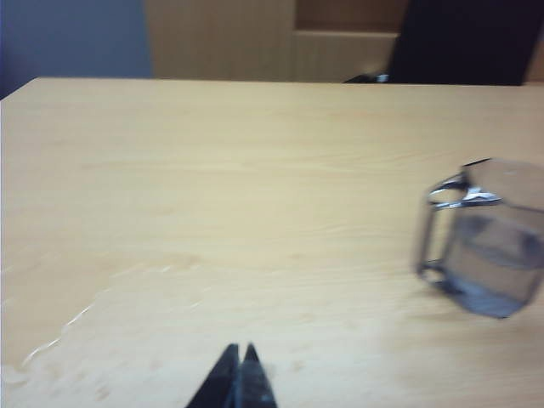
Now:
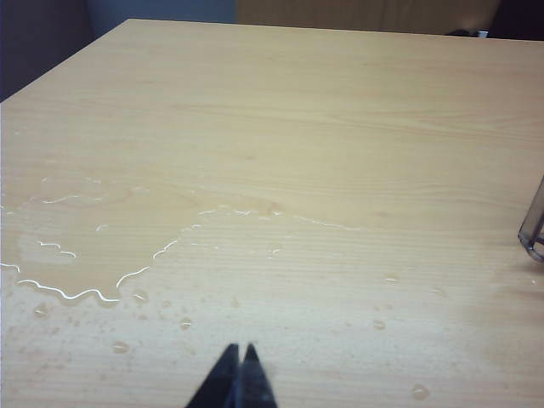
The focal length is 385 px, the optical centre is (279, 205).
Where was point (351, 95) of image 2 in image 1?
[264, 144]
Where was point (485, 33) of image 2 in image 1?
[384, 77]
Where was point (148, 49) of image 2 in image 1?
[58, 107]
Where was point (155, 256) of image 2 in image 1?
[67, 326]
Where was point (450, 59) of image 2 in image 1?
[350, 106]
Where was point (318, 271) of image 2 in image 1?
[238, 320]
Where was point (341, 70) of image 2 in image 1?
[254, 120]
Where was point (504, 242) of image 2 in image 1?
[404, 271]
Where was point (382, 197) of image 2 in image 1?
[296, 239]
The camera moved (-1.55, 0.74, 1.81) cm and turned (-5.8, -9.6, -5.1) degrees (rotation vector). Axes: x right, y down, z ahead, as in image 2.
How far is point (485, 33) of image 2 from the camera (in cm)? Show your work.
In image 1: (384, 77)
Lens distortion: small
Corrected for the turn = (384, 77) rotated by (5.8, 9.6, 5.1) degrees = (478, 36)
Parallax in x = 478 − 485 = -7 px, too small to triangulate
Depth ≈ 134.4 cm
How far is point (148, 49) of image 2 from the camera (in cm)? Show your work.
In image 1: (58, 107)
Lens distortion: small
Corrected for the turn = (58, 107) rotated by (5.8, 9.6, 5.1) degrees = (142, 58)
Parallax in y = 58 − 49 = 9 px, too small to triangulate
Depth ≈ 64.5 cm
